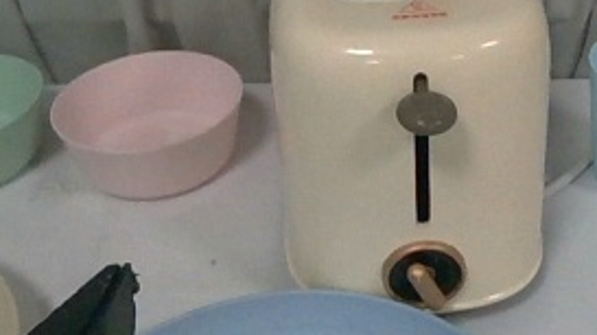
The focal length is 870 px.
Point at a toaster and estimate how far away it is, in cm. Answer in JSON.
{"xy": [412, 95], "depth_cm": 35.3}
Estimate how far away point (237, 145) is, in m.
0.571
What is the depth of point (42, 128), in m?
0.588
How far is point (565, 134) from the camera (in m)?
0.578
